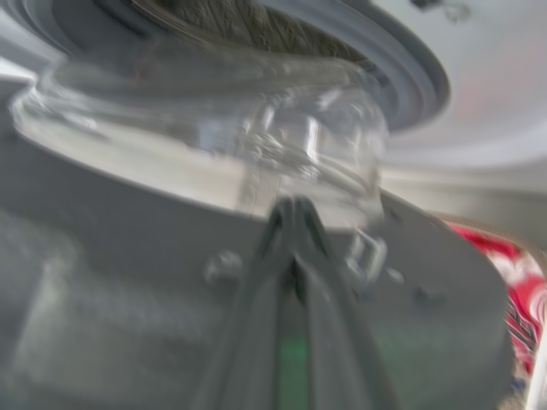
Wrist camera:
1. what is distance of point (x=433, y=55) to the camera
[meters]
0.152
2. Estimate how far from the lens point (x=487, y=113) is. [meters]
0.202
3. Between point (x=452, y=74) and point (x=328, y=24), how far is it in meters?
0.074
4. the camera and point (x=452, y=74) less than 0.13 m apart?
No
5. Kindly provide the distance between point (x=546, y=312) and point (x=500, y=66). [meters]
0.341
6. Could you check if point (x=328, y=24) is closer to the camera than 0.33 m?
Yes
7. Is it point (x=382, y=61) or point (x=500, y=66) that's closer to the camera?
point (x=500, y=66)
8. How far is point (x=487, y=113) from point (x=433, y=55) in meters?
0.080
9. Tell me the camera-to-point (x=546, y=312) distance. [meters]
0.351
